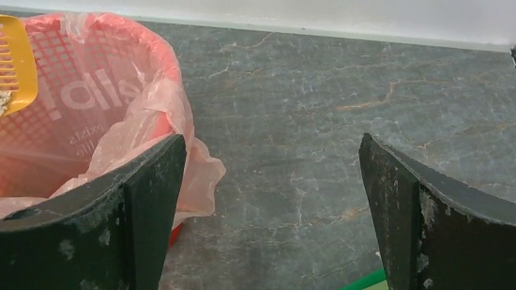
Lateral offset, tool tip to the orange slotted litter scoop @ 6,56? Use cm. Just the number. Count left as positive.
22.2
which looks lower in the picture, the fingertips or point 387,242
point 387,242
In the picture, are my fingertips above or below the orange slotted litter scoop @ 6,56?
below
